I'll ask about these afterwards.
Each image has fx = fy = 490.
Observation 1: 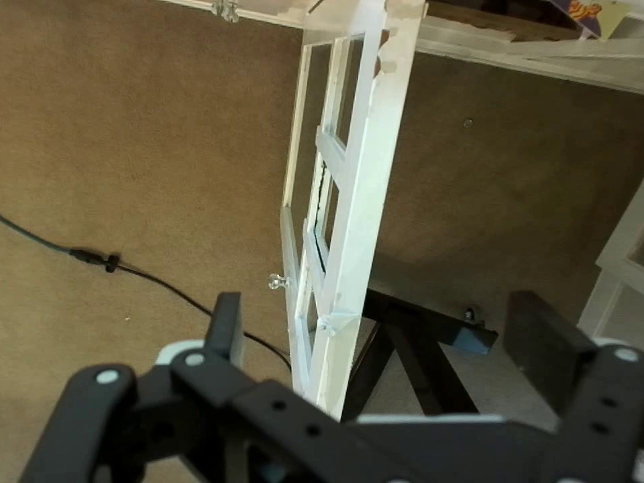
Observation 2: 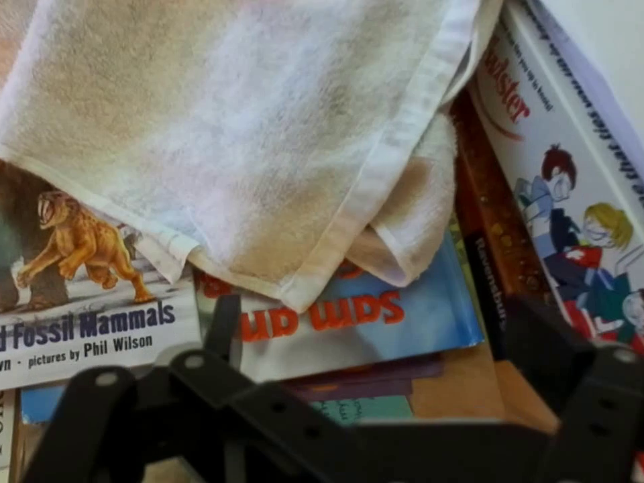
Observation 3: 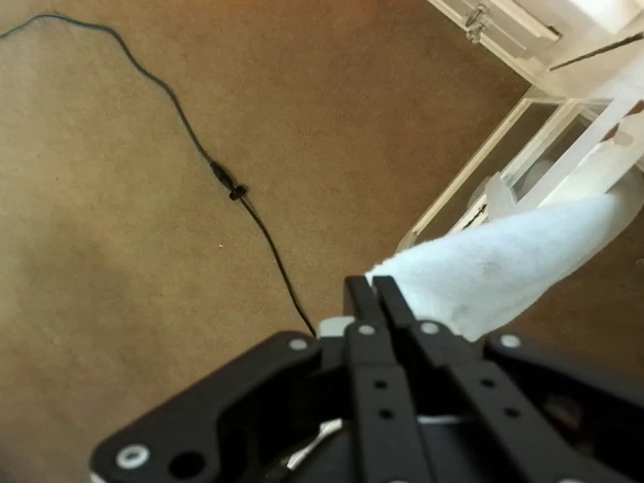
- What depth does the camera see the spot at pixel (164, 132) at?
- About 1.50 m.
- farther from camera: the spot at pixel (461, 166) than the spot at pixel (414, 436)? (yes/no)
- Yes
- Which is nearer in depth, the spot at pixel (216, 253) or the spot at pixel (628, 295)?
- I'd say the spot at pixel (628, 295).
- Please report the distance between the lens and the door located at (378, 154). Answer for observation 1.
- The door located at (378, 154) sits about 0.37 m away.
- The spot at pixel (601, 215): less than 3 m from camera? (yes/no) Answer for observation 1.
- Yes
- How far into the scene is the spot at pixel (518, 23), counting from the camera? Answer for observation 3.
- 0.71 m from the camera.
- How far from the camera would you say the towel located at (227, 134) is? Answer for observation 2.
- About 0.21 m from the camera.
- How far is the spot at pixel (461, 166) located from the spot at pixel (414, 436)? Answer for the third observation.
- Roughly 1.26 m in a straight line.
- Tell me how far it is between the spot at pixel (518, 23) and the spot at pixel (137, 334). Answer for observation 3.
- Approximately 1.53 m.
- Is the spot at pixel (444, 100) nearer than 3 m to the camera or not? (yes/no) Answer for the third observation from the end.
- Yes
